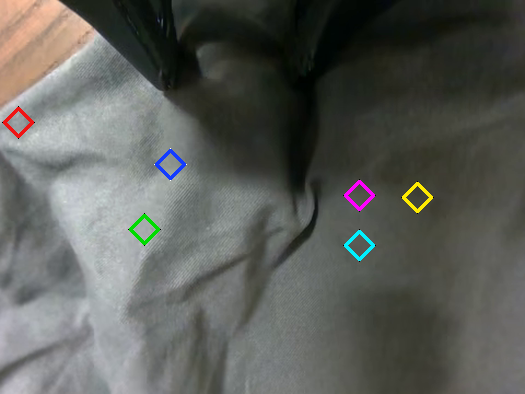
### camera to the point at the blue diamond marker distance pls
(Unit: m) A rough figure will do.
Somewhere near 0.10m.

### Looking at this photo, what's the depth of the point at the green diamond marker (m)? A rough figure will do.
Depth: 0.10m.

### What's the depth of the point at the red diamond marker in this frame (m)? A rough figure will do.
The camera is 0.10m from the point at the red diamond marker.

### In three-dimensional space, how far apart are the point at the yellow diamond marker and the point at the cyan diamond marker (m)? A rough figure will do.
0.02m

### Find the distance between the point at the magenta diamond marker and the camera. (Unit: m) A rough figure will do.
Its depth is about 0.09m.

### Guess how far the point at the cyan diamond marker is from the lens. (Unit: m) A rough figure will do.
The depth is 0.10m.

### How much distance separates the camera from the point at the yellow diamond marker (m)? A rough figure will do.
0.09m, roughly.

